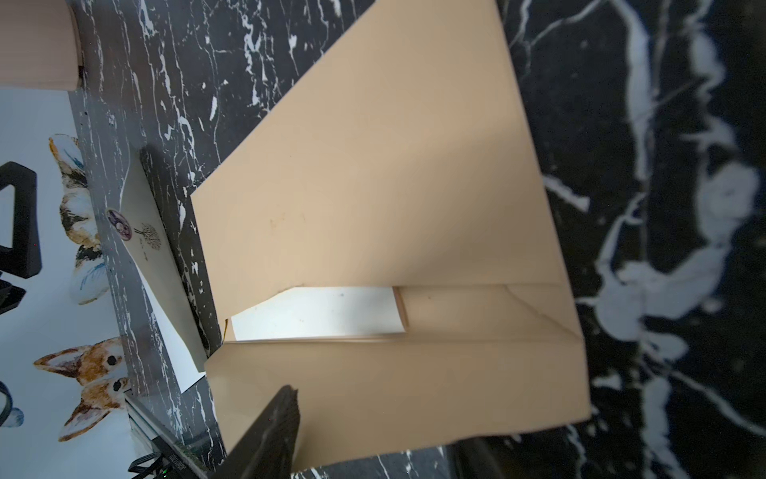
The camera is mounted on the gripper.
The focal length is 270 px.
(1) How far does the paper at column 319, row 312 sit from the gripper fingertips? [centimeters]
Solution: 5.0 cm
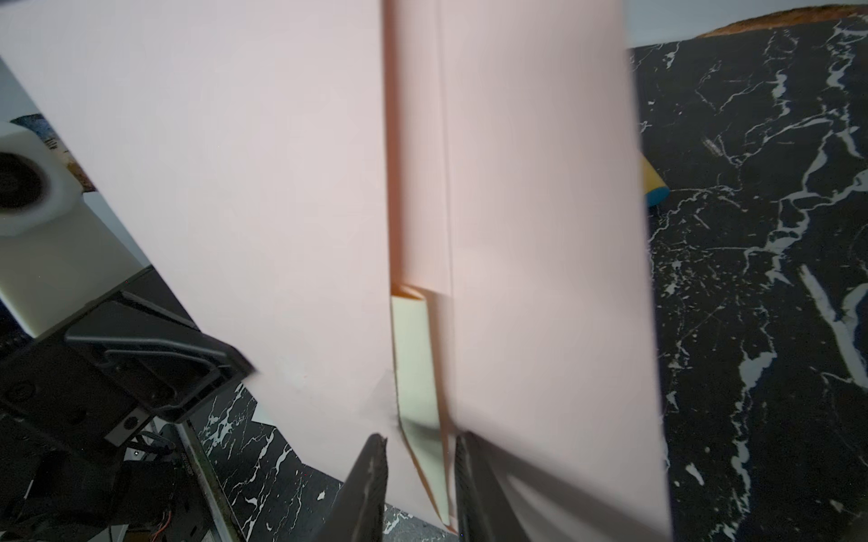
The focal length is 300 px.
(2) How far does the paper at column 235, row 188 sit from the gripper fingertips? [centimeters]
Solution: 8.6 cm
